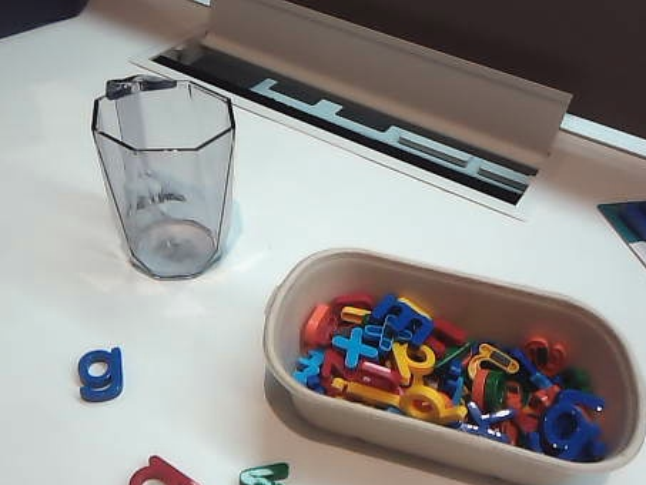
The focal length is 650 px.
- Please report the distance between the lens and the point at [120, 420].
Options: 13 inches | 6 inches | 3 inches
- 13 inches
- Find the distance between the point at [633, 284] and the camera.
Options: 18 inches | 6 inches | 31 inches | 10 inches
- 18 inches
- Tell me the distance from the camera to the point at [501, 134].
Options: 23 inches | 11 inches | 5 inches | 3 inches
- 23 inches
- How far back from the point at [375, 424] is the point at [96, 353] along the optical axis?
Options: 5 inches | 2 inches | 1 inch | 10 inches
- 2 inches
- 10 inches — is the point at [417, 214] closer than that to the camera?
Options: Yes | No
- No
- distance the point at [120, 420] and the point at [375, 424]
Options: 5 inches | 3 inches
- 5 inches
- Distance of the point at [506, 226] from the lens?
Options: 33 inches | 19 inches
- 19 inches
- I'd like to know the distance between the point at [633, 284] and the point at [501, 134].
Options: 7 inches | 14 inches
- 7 inches
